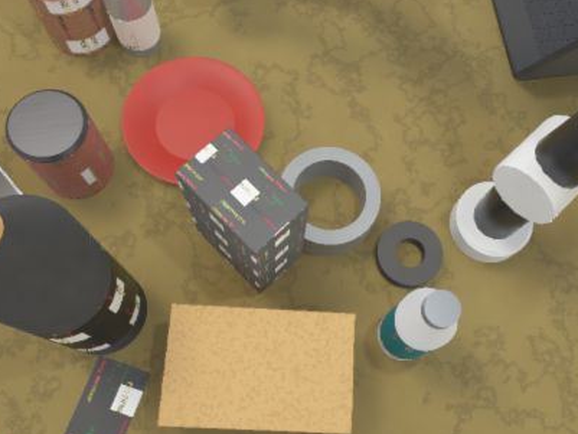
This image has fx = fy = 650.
Please identify which of the box at x=258, y=369 and the plate at x=188, y=113 is nearest the camera. Use a full sentence.
=> Comparing the box at x=258, y=369 with the plate at x=188, y=113, the nearer to the camera is the box.
Measured from the camera, is the bottle at x=420, y=323 farther than pixel x=301, y=175?
=> No
Let me know the depth of pixel x=173, y=156. Use m. A rough figure will do. Use a full sentence.
=> The camera is separated from pixel x=173, y=156 by 0.72 metres.
The box at x=258, y=369 is how far from pixel x=301, y=175? Use m. A rough figure will do. Use a full sentence.
=> The 3D distance between pixel x=301, y=175 and the box at x=258, y=369 comes to 0.21 metres.
From the camera's point of view, which is nearer: pixel x=241, y=293 or pixel x=570, y=169? Use a full sentence.
=> Between pixel x=241, y=293 and pixel x=570, y=169, the one closer to the camera is pixel x=570, y=169.
